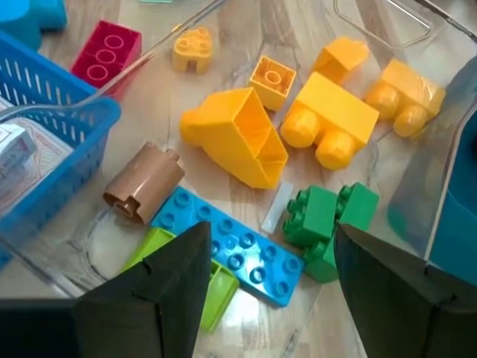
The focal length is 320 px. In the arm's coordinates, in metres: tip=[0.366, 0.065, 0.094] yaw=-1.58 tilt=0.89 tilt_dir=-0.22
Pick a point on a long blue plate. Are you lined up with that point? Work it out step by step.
Long blue plate: pixel (228, 247)
Going straight down, the gripper lands at: (225, 284)
Error right in the picture ≈ 0.003 m
Error up in the picture ≈ 0.025 m
Picture right, in the arm's axes = (cos(yaw), sin(yaw)) = (cos(-1.58), sin(-1.58)) = (-0.009, -1.000)
Picture up, in the arm's axes = (-sin(yaw), cos(yaw)) = (1.000, -0.009)
Move = error right * picture right + error up * picture up = 0.003 * (-0.009, -1.000) + 0.025 * (1.000, -0.009) = (0.025, -0.003) m
New position = tip + move = (0.366, 0.065) + (0.025, -0.003) = (0.391, 0.062) m
Length of the move = sqrt(0.025^2 + (-0.003)^2) = 0.025 m
Lined up (within 0.02 m)? 0.025 >= 0.02, so no
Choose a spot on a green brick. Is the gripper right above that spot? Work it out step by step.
Green brick: pixel (324, 228)
Going straight down, the gripper lands at: (225, 284)
Error right in the picture ≈ 0.060 m
Error up in the picture ≈ 0.036 m
Picture right, in the arm's axes = (cos(yaw), sin(yaw)) = (cos(-1.58), sin(-1.58)) = (-0.009, -1.000)
Picture up, in the arm's axes = (-sin(yaw), cos(yaw)) = (1.000, -0.009)
Move = error right * picture right + error up * picture up = 0.060 * (-0.009, -1.000) + 0.036 * (1.000, -0.009) = (0.035, -0.060) m
New position = tip + move = (0.366, 0.065) + (0.035, -0.060) = (0.401, 0.005) m
Length of the move = sqrt(0.035^2 + (-0.060)^2) = 0.069 m
Lined up (within 0.02 m)? 0.069 >= 0.02, so no
